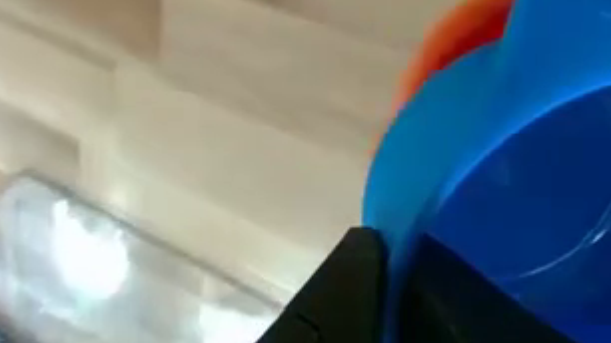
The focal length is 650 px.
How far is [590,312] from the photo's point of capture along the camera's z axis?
12.6 cm

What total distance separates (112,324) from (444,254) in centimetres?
29.5

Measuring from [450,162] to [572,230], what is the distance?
0.191 ft

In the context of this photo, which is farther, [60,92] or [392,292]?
[60,92]

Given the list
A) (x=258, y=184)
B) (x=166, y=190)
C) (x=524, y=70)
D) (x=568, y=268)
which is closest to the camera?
(x=524, y=70)

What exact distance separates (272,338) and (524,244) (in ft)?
0.252

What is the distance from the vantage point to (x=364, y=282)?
0.271ft

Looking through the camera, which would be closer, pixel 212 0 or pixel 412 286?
pixel 412 286

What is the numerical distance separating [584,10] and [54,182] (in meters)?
0.291

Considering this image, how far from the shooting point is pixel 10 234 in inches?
14.38

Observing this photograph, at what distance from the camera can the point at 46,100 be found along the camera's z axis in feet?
0.981

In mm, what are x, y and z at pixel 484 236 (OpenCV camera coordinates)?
(36, 13, 127)

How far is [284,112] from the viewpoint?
23.2 cm

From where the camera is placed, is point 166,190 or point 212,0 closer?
point 212,0

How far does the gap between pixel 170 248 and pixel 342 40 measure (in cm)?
14.0

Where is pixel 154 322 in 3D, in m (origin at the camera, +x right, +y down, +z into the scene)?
(-0.075, 0.076, 0.331)

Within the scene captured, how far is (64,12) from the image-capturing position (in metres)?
0.268

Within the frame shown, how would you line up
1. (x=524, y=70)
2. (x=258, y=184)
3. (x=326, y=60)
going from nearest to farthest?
(x=524, y=70), (x=326, y=60), (x=258, y=184)

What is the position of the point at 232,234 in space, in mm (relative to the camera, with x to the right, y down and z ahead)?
(-30, 26, 274)

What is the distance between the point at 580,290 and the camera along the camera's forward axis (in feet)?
0.419

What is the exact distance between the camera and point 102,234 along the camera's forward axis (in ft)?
1.053

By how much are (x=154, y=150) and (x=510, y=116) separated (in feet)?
0.706

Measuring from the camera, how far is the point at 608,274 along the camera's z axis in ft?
0.417
